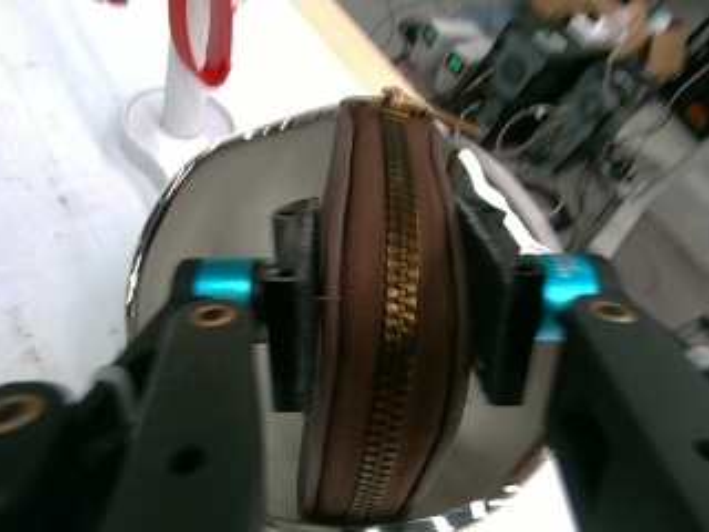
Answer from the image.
Taking depth into account, what's the distance between the point at 581,125 and the brown zip pouch located at 391,300? Answer: 155.6 centimetres
In terms of distance from the camera, by what margin does the point at 430,129 exceed the point at 222,353? Answer: 5.6 centimetres
How far from the camera would you say the brown zip pouch located at 391,300 is? Answer: 8.8 centimetres
depth from camera for the point at 581,125 Answer: 143.1 centimetres
Report the depth value at the point at 588,196. Answer: 162.9 centimetres
